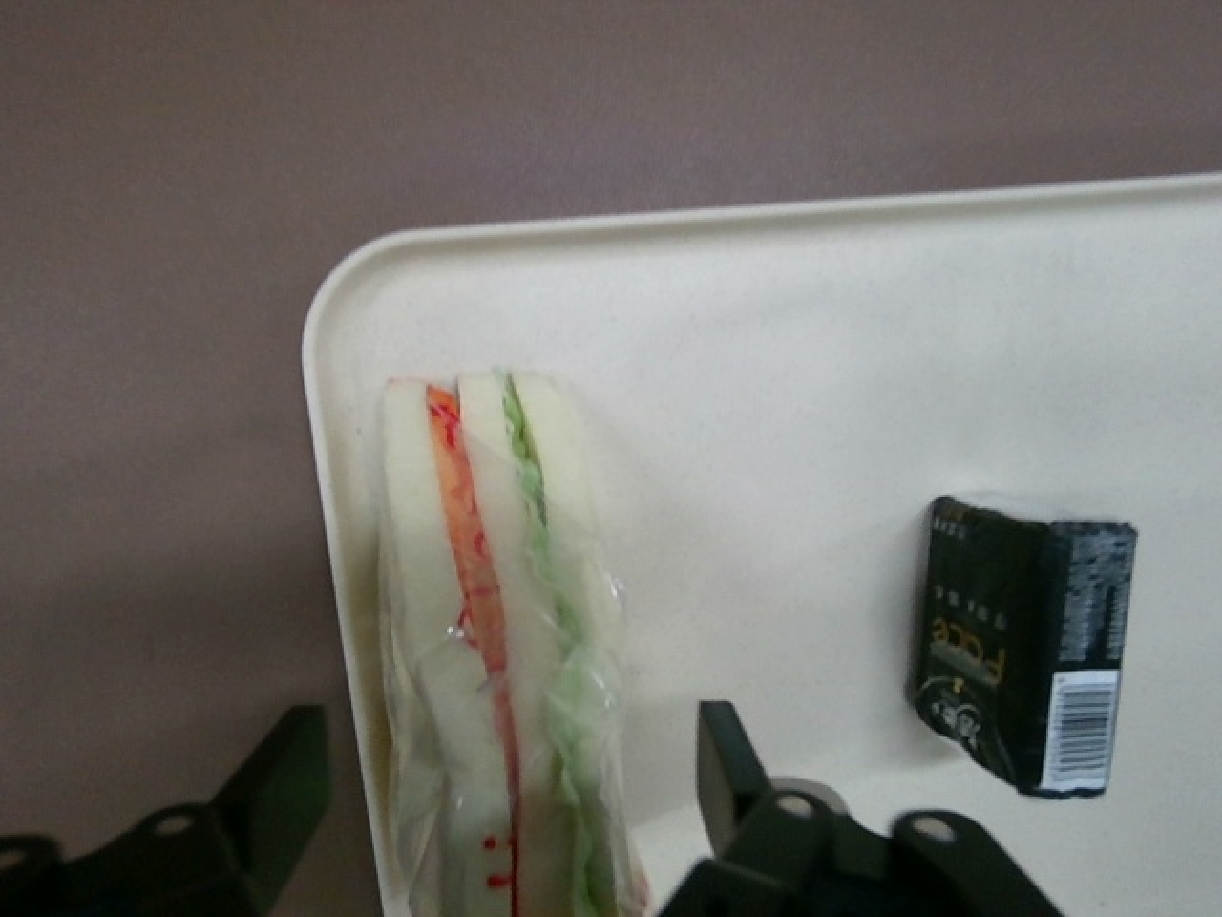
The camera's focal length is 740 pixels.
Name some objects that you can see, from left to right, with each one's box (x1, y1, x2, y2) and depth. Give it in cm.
white tray: [304, 176, 1222, 917]; 22.5 cm
wrapped sandwich: [382, 374, 645, 917]; 16.8 cm
black packaged box: [913, 497, 1136, 797]; 19.3 cm

